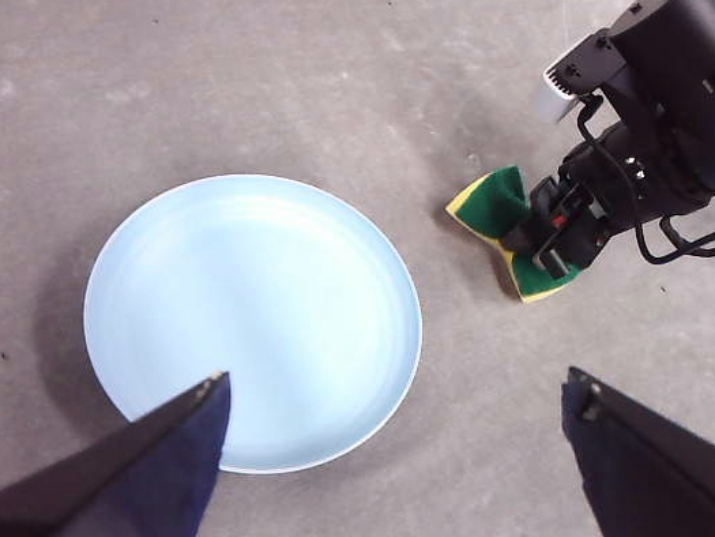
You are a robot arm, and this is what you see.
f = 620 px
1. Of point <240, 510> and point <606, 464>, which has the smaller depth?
point <606, 464>
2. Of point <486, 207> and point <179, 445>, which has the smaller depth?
point <179, 445>
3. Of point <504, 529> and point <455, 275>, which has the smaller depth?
point <504, 529>
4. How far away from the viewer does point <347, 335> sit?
16.2 inches
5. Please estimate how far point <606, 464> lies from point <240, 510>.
11.1 inches
